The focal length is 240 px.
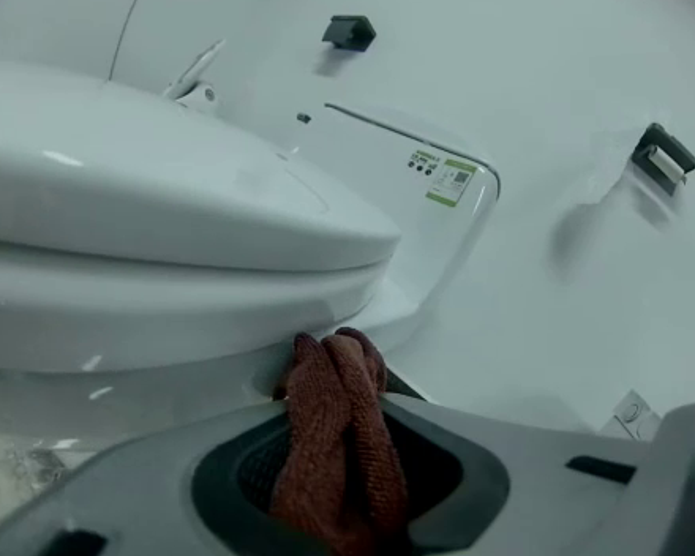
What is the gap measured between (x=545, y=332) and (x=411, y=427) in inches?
26.99

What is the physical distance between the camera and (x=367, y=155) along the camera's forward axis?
1.250ft

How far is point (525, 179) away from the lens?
1.749 ft

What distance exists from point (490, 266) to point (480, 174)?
372 mm

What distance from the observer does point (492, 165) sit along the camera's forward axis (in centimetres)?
29.9

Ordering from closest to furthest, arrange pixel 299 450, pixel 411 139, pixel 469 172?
pixel 299 450 < pixel 469 172 < pixel 411 139

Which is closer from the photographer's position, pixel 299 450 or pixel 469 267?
pixel 299 450

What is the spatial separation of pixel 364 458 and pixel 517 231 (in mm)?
687

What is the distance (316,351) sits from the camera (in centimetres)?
10.0

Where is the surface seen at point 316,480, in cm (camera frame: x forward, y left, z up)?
(5.8, 0.9, -6.1)

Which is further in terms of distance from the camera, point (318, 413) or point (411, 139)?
point (411, 139)

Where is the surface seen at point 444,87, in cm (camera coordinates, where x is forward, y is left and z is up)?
(60.8, -31.1, 60.4)

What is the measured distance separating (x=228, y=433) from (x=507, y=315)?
2.280ft

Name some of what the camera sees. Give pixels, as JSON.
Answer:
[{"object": "white toilet", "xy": [105, 223]}]

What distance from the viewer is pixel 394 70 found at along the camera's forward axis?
0.68 metres

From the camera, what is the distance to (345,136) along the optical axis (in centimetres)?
39.9

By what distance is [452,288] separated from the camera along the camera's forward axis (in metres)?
0.64

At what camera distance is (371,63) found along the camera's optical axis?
2.332 feet
